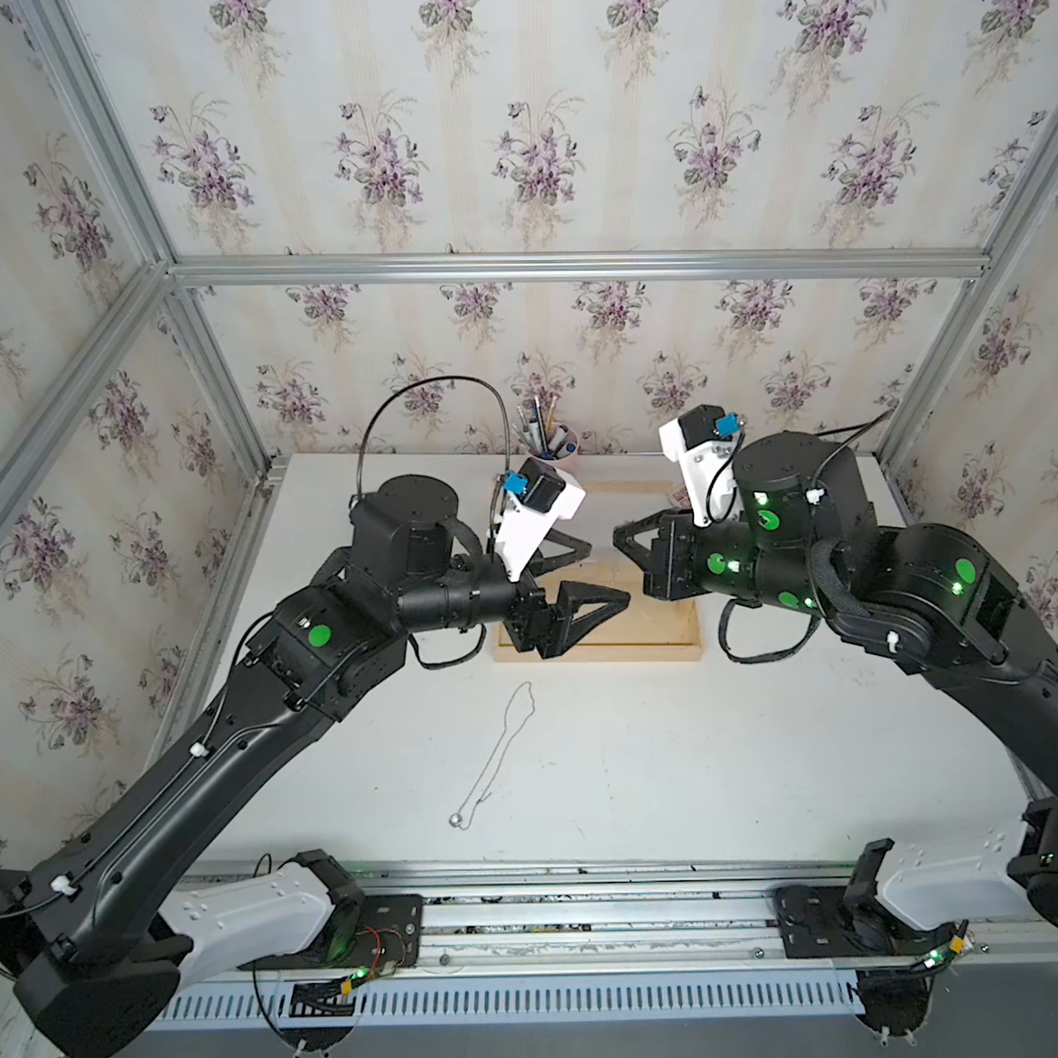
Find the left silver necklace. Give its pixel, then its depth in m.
(519, 706), 0.923 m
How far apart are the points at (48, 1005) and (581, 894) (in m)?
0.562
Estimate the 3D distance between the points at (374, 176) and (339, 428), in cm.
46.1
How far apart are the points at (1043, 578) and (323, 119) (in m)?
1.135
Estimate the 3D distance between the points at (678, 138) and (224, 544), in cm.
95.9
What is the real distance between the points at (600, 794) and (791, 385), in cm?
76.7
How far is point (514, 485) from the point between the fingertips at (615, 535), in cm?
13.2
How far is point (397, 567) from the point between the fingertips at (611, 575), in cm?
20.7
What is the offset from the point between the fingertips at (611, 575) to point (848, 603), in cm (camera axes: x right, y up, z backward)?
12.8, -0.1, 19.0
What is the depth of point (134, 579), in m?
0.910
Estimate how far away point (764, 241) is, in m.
0.972
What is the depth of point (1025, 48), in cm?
78.9
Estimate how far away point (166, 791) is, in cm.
39.9
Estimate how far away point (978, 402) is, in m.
1.037
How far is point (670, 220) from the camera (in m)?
0.950
